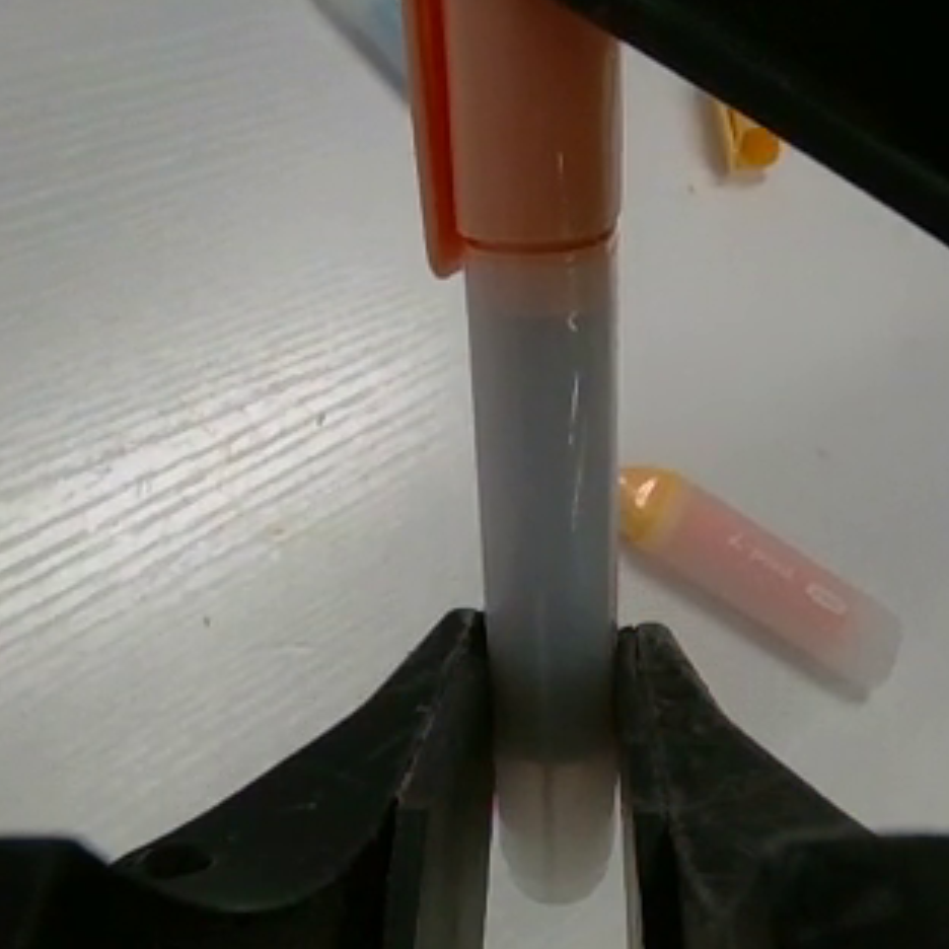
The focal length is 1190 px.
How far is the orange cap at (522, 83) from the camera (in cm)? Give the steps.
Real span ≈ 1.8 cm
Opposite edges: (410, 95), (616, 74)
Span in pixels = √((616 − 410)² + (95 − 74)²) = 207 px
Distance = focal length × real span ÷ span in pixels = 1190 × 1.8 ÷ 207 = 10.3 cm
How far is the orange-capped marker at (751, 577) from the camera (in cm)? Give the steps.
Real span ≈ 2.2 cm
Opposite edges: (733, 606), (778, 537)
Span in pixels = √((778 − 733)² + (606 − 537)²) = 82 px
Distance = focal length × real span ÷ span in pixels = 1190 × 2.2 ÷ 82 = 31.9 cm
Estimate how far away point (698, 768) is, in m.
0.09
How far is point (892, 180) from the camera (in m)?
0.09
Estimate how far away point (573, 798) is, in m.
0.13
